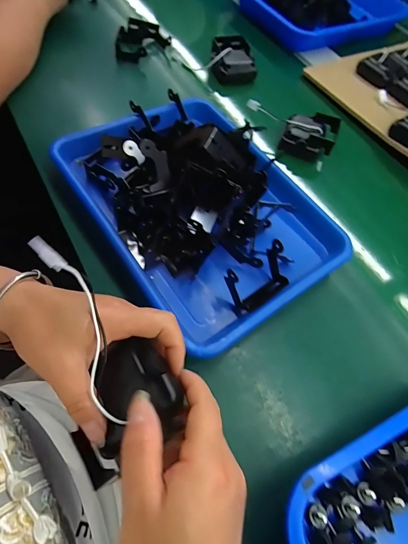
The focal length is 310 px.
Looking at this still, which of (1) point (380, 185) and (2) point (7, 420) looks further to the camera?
(1) point (380, 185)

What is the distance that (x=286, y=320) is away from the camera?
1.147 ft

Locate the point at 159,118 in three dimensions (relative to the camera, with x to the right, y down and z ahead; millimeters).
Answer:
(-63, -218, 440)

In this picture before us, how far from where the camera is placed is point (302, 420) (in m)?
0.299

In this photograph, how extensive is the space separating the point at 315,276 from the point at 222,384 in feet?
0.508

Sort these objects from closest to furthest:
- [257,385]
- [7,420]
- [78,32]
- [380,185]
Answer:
[7,420] < [257,385] < [380,185] < [78,32]

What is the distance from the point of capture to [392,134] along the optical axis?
502 mm

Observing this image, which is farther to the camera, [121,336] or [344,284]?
[344,284]

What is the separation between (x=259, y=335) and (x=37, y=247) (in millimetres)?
230

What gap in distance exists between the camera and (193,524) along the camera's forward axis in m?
0.149

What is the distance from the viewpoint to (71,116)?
493mm

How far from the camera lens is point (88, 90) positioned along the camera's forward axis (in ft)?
1.651

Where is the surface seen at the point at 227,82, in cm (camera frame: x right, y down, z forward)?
(4.2, -34.6, 56.5)

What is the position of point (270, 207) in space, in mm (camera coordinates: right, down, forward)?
(77, -74, 356)

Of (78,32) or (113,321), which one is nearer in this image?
(113,321)

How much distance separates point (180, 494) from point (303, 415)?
0.187 metres

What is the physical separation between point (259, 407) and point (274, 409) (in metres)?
0.015

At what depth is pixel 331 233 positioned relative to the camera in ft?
1.245

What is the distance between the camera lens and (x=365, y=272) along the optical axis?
1.364 ft

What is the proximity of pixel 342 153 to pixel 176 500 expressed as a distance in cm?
48.4

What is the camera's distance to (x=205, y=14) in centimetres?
99.5

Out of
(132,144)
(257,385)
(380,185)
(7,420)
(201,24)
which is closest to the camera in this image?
(7,420)

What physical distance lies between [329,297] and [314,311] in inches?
1.24
